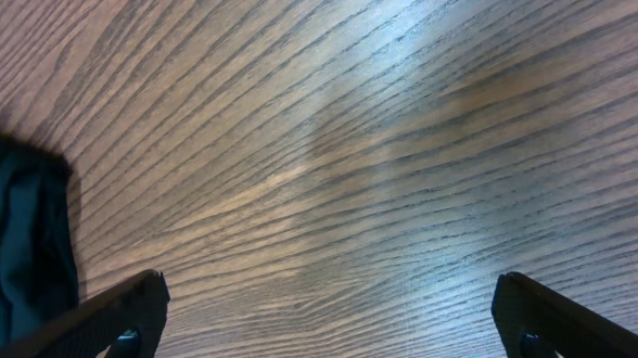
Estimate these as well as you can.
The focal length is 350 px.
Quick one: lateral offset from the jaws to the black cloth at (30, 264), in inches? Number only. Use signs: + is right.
-8.4

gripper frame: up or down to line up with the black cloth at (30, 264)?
down

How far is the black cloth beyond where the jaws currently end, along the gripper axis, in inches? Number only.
4.8

